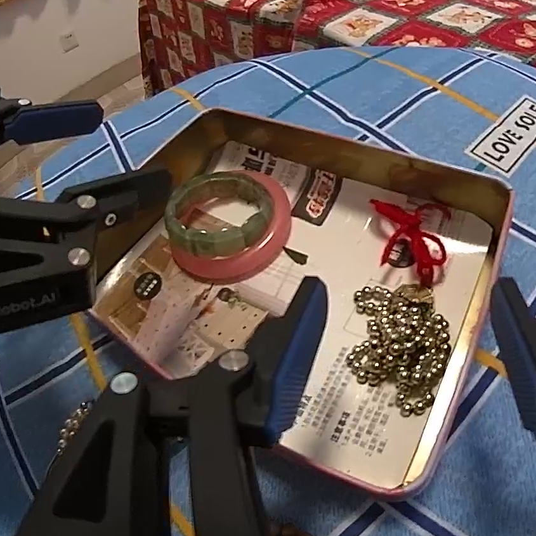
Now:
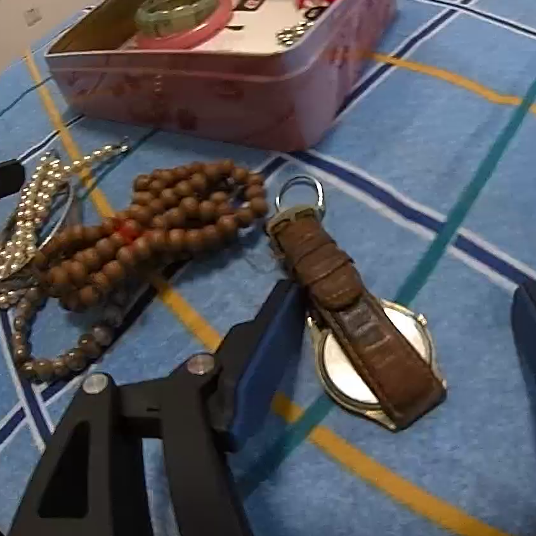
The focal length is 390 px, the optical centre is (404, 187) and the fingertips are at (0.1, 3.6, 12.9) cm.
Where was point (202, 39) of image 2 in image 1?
[253, 270]
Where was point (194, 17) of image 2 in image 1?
[242, 240]
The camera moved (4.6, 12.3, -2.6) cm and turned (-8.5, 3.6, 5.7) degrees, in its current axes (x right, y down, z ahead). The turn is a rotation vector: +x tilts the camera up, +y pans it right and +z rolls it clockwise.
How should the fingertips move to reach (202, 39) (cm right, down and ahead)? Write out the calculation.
Same point in image 1: (253, 270)
Lens distortion: too large to triangulate
Depth by eye ≈ 22.4 cm
Right of the camera ≈ -13.7 cm
Down from the camera ≈ -10.0 cm
Offset = (right, down, depth) - fingertips = (-13.7, -10.0, 22.4) - (0.1, 3.6, 12.9) = (-13.8, -13.6, 9.5) cm
Is that point where the fingertips would close? no
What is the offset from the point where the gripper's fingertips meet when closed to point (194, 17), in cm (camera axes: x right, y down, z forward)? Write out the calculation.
Same point in image 1: (242, 240)
Lens distortion: too large to triangulate
Depth by eye ≈ 21.8 cm
Right of the camera ≈ -14.3 cm
Down from the camera ≈ -11.6 cm
Offset = (right, down, depth) - fingertips = (-14.3, -11.6, 21.8) - (0.1, 3.6, 12.9) = (-14.4, -15.2, 8.9) cm
Is that point where the fingertips would close? no
